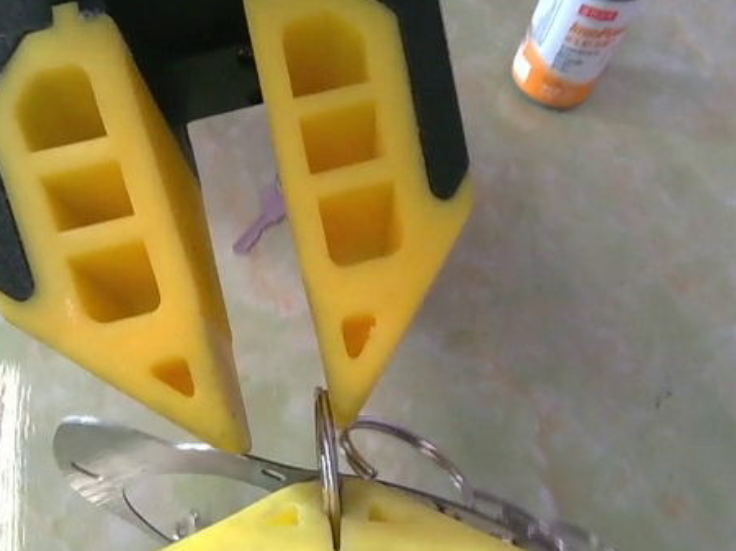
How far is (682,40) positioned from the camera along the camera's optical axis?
468 millimetres

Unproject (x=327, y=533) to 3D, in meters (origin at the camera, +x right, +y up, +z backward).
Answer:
(-0.005, -0.031, -0.075)

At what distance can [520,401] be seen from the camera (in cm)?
31.3

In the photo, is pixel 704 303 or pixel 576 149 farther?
pixel 576 149

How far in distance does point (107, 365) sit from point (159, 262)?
0.051ft

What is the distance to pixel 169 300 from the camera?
8.5 cm

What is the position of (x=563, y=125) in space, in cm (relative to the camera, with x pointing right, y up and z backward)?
(12.3, 9.5, -41.0)

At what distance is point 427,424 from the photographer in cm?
30.1

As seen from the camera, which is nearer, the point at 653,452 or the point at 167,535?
the point at 167,535

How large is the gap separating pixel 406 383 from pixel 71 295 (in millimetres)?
239

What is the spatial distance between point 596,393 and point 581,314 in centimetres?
4.3

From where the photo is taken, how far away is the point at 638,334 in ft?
1.119

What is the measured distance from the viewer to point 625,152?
1.328 ft

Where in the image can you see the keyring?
[329,437]

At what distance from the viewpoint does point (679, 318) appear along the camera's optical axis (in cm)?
35.0

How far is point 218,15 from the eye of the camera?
11.7cm

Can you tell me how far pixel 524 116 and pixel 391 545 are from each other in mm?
373

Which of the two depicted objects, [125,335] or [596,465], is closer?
[125,335]
